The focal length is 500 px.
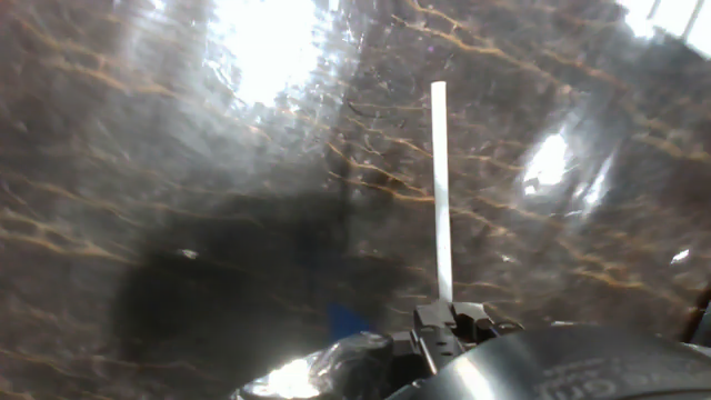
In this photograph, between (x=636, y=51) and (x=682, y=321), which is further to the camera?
(x=682, y=321)

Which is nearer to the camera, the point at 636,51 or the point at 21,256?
the point at 21,256

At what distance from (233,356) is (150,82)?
0.822ft

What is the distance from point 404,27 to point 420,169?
0.127 meters

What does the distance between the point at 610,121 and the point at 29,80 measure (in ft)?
1.692

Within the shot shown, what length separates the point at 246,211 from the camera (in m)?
0.443

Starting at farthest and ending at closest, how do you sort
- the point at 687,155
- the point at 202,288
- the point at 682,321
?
1. the point at 682,321
2. the point at 687,155
3. the point at 202,288

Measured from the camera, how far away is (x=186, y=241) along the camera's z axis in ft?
1.434

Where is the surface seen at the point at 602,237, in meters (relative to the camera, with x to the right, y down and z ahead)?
(0.249, 0.035, 0.524)

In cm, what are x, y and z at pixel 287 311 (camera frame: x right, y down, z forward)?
(-7.0, 10.1, 46.8)

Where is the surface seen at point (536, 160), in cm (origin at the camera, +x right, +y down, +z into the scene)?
(16.9, -4.2, 49.2)

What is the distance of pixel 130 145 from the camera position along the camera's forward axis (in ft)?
1.358

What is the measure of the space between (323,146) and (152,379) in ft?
0.852

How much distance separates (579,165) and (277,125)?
29.9 centimetres

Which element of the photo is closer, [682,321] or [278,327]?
[278,327]

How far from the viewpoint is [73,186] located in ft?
1.347

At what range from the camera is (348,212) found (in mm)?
462

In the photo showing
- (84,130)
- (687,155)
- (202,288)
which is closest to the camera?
(84,130)

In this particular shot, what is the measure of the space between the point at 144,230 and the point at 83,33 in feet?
0.532

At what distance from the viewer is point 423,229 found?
481 millimetres

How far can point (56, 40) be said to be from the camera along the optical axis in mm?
390

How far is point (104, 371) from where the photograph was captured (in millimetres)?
444

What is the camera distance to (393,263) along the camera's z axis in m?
0.481
